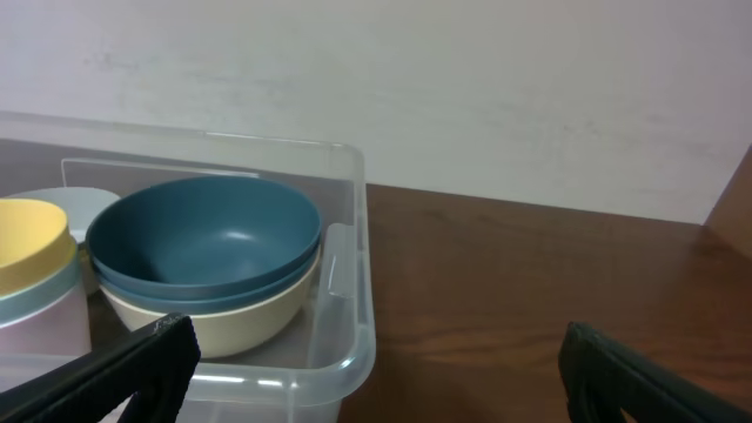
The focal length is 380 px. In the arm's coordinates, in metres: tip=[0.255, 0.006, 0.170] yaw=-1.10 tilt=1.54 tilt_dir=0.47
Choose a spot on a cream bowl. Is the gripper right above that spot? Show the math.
Cream bowl: at (254, 320)
Spot straight below the gripper: below the picture
Error right in the picture ≈ -0.073 m
Error up in the picture ≈ 0.125 m
Picture right, in the arm's axes = (cos(yaw), sin(yaw)) = (cos(-1.10), sin(-1.10)) = (0.454, -0.891)
Picture up, in the arm's axes = (-sin(yaw), cos(yaw)) = (0.891, 0.454)
Move = error right * picture right + error up * picture up = -0.073 * (0.454, -0.891) + 0.125 * (0.891, 0.454) = (0.078, 0.122) m
Goal = tip + move = (0.255, 0.006) + (0.078, 0.122) = (0.333, 0.128) m
Distance to move = sqrt(0.078^2 + 0.122^2) = 0.145 m
Lined up (within 0.02 m)? 0.145 >= 0.02, so no
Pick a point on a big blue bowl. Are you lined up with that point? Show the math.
Big blue bowl: at (201, 229)
Spot straight below the gripper: below the picture
Error right in the picture ≈ -0.152 m
Error up in the picture ≈ 0.233 m
Picture right, in the arm's axes = (cos(yaw), sin(yaw)) = (cos(-1.10), sin(-1.10)) = (0.454, -0.891)
Picture up, in the arm's axes = (-sin(yaw), cos(yaw)) = (0.891, 0.454)
Move = error right * picture right + error up * picture up = -0.152 * (0.454, -0.891) + 0.233 * (0.891, 0.454) = (0.139, 0.241) m
Goal = tip + move = (0.255, 0.006) + (0.139, 0.241) = (0.394, 0.247) m
Distance to move = sqrt(0.139^2 + 0.241^2) = 0.278 m
Lined up (within 0.02 m)? 0.278 >= 0.02, so no
